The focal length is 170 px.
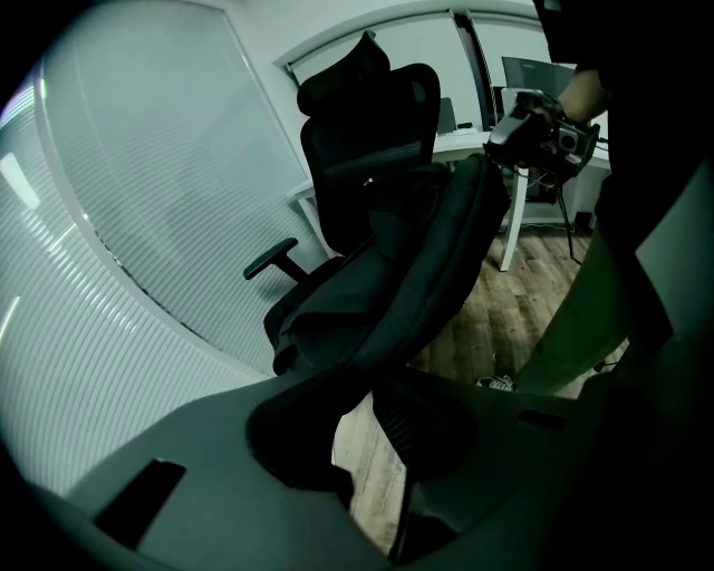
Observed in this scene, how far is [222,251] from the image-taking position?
634 mm

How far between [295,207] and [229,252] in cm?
59.2

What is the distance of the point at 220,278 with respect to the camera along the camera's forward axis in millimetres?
620

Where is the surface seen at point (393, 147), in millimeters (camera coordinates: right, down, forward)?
(94, -356, 368)

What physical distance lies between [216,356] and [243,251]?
50.2cm

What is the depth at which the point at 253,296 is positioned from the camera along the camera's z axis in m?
0.773

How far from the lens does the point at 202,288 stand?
544 millimetres

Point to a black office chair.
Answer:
[367,122]

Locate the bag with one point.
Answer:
(436, 268)

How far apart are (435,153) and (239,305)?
1128 millimetres

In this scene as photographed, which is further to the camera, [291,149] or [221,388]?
[291,149]

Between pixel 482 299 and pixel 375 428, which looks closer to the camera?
pixel 375 428

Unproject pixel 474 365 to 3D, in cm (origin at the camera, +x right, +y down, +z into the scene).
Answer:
(57.3, 40.4, 67.9)

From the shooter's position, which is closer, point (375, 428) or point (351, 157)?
point (351, 157)

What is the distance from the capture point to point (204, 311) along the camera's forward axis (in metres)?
0.543

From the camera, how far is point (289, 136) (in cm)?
98.8

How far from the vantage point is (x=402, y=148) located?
1.163 ft

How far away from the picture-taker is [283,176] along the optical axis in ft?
3.233

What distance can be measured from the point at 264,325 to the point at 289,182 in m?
0.966
